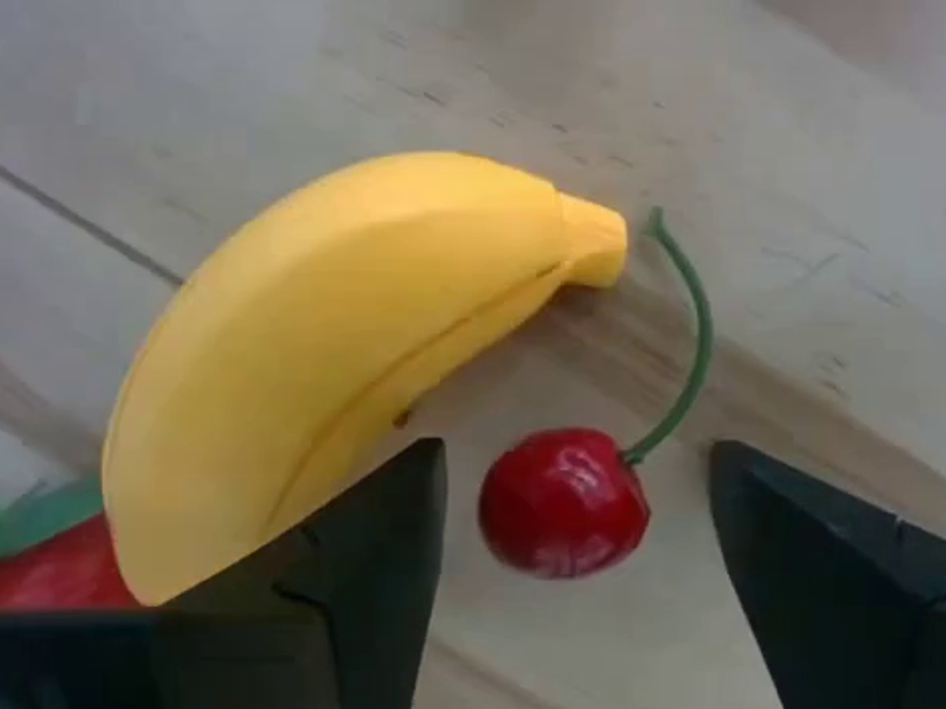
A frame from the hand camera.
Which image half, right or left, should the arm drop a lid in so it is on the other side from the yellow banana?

Right

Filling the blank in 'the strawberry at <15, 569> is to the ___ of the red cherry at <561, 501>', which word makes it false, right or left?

Right

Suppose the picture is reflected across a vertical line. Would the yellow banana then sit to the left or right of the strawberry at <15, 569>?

Left

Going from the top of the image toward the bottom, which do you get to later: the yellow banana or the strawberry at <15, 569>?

The strawberry

